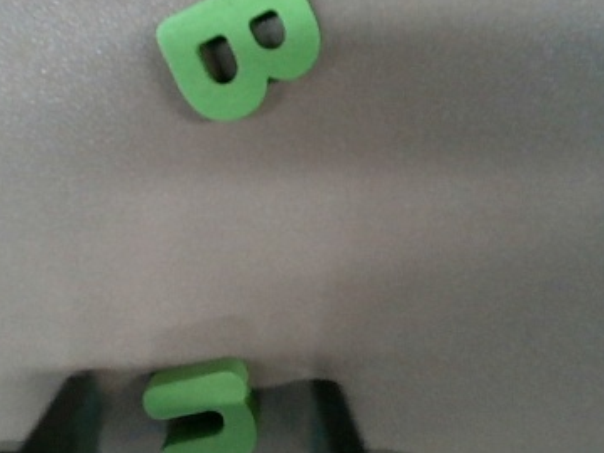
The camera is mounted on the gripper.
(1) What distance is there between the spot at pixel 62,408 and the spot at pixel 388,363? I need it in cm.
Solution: 7 centimetres.
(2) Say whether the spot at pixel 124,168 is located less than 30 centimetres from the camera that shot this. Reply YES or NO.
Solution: YES.
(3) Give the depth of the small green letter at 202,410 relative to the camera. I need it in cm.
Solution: 15 centimetres.
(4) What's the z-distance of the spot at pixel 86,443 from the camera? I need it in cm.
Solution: 15 centimetres.
